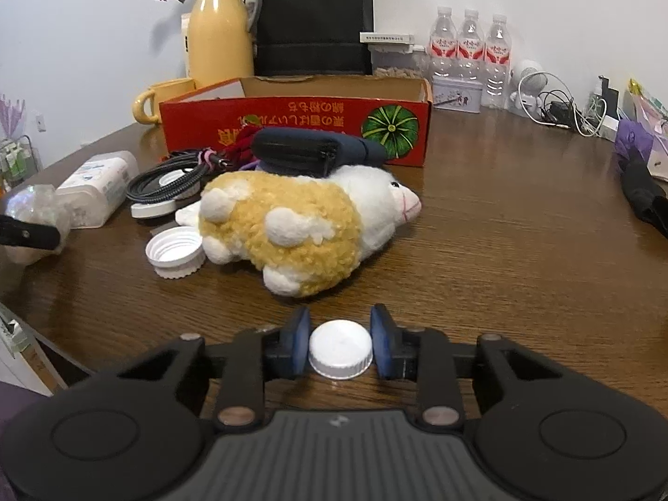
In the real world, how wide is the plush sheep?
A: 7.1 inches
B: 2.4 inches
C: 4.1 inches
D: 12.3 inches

B: 2.4 inches

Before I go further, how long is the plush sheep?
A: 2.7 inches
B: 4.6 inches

B: 4.6 inches

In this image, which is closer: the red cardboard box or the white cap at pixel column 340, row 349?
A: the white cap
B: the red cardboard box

A: the white cap

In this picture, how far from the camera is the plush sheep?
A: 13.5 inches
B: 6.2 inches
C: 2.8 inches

B: 6.2 inches

